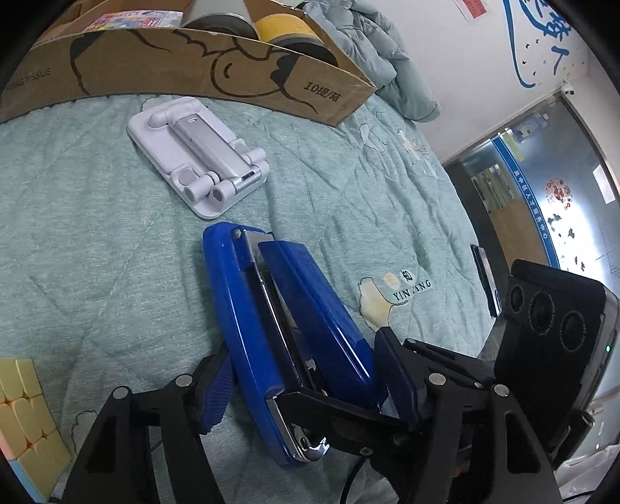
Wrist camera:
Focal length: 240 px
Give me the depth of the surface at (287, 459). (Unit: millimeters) approx. 84 millimeters
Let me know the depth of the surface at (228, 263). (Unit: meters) approx. 0.124 meters
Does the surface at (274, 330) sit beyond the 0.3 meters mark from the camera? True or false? false
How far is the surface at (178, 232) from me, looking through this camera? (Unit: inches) approx. 5.5 inches
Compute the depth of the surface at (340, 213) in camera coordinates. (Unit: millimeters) approx. 238 millimeters
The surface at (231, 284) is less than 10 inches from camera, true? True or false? true
